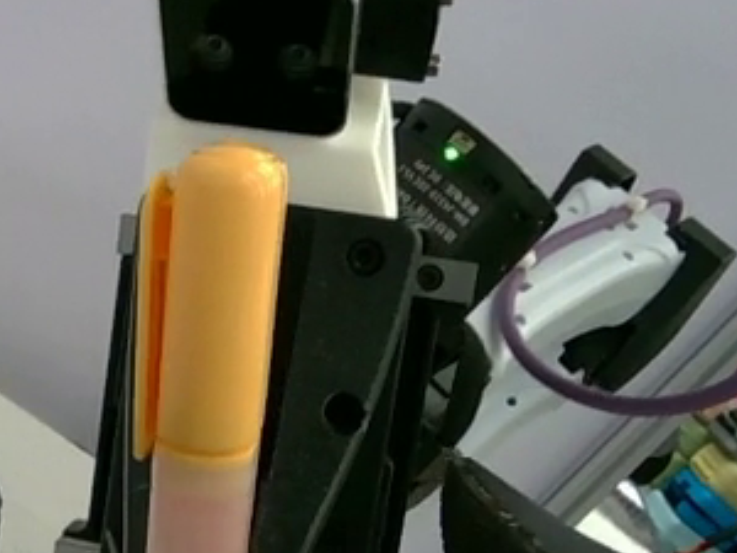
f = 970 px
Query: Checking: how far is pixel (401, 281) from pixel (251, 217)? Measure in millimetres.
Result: 83 mm
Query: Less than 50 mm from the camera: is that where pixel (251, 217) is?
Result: no
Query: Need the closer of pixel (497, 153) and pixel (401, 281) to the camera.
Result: pixel (401, 281)
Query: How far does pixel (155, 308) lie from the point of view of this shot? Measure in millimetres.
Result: 126 mm
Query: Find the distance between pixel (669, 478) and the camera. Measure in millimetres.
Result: 4818 mm
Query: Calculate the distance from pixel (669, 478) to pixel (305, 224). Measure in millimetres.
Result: 4938 mm
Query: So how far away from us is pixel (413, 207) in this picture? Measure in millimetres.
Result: 282 mm
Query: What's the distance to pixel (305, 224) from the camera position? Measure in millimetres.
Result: 201 mm
